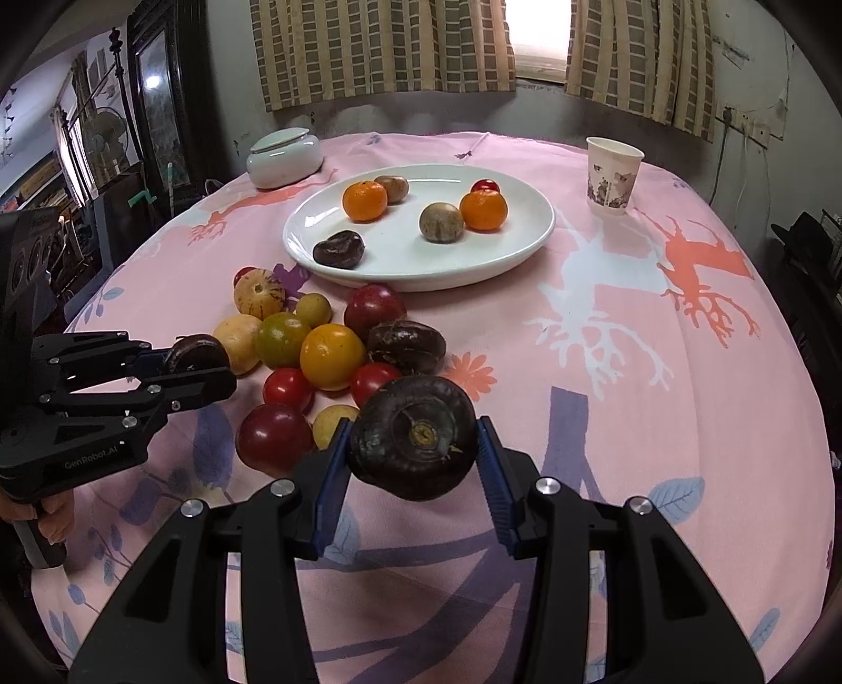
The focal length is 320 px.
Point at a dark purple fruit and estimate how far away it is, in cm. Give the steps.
Location: (413, 435)
Opposite edges: (361, 411), (474, 460)
Span in pixels = √((474 − 361)² + (460 − 411)²) = 123 px
True span ≈ 4.3 cm
Distance from the camera = focal length × true span ÷ span in pixels = 320 × 4.3 ÷ 123 = 11.2 cm
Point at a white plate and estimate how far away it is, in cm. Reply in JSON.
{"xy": [399, 257], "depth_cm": 26.8}
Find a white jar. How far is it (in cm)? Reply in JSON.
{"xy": [288, 155], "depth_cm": 42.9}
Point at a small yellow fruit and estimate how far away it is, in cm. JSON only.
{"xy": [326, 423], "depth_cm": 15.2}
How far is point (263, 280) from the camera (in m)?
0.22
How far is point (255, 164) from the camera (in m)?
0.43
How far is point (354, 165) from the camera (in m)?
0.46
